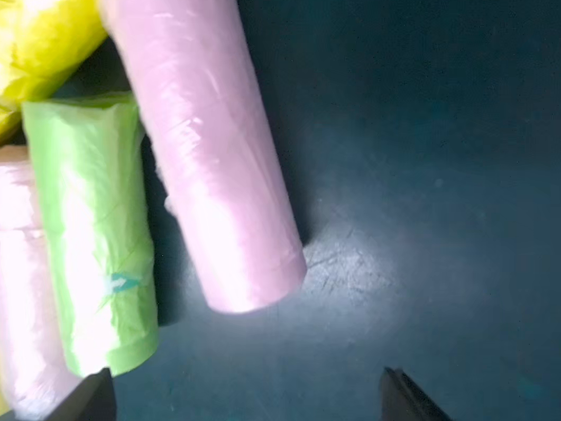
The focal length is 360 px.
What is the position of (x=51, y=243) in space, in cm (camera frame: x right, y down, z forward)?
(-11.5, 1.5, 16.7)

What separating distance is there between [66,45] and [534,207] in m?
0.213

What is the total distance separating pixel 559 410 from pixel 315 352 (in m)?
0.111

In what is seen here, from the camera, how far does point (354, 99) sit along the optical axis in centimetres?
16.3

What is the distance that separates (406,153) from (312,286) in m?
0.078

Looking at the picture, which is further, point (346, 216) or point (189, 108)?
point (346, 216)

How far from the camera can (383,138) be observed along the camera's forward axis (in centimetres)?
16.6

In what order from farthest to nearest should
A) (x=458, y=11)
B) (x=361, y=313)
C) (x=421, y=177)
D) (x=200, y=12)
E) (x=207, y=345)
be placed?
(x=207, y=345) > (x=361, y=313) > (x=421, y=177) > (x=458, y=11) > (x=200, y=12)

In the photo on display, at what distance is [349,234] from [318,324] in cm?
5.2

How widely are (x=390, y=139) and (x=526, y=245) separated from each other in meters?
0.071

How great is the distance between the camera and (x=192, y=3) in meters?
0.125

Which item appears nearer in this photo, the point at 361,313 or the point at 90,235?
the point at 90,235

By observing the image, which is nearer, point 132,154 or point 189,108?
point 189,108

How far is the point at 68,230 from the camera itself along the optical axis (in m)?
0.163

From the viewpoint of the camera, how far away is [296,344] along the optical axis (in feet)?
0.678

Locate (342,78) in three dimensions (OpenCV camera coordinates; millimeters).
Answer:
(27, -55, 162)

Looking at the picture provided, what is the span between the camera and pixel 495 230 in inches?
6.63

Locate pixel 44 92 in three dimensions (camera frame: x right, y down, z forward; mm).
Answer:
(-119, -55, 163)

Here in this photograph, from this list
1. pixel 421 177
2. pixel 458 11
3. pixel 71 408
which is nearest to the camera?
pixel 71 408

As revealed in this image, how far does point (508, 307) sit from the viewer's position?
17.7cm

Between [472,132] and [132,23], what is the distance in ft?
0.473

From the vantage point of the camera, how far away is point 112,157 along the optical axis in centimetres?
15.9

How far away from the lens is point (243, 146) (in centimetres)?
14.0
